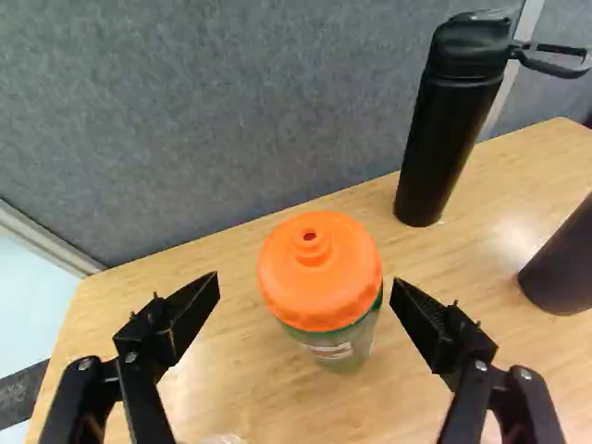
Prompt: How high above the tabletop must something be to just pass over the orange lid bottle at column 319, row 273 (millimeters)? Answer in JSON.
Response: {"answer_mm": 216}

